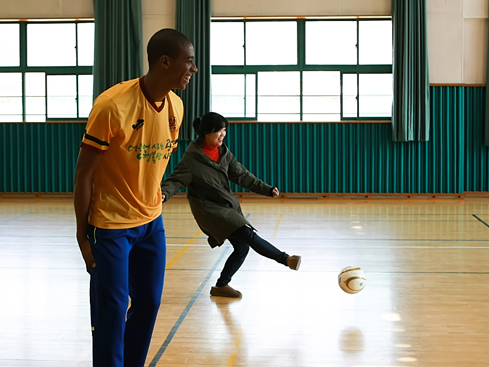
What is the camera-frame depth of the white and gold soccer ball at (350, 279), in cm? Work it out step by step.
Edge pixels: (337, 279), (366, 279)
Physical size parallel to the image plane ≈ 19.8 cm
Apparent size = 366 - 337 = 29 px
Focal length ≈ 600 px
Depth = focal length · physical size / apparent size = 600 · 19.8 / 29 = 409.7 cm
